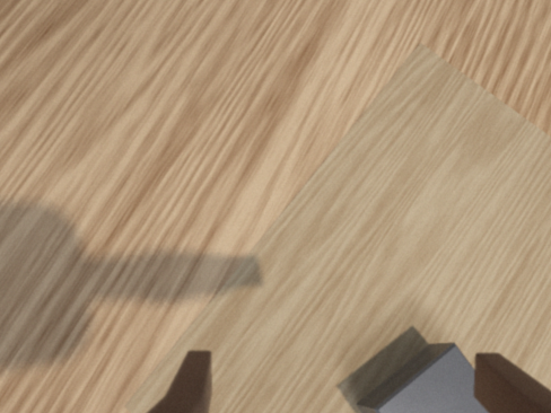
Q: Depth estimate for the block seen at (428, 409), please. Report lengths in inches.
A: 9.0 inches
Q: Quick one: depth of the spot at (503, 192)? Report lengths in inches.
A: 11.6 inches
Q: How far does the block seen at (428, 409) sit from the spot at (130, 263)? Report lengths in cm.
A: 14.9 centimeters
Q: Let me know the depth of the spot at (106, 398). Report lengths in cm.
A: 23.1 centimeters
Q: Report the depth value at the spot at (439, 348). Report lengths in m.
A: 0.246 meters
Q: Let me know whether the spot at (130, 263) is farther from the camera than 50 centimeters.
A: no
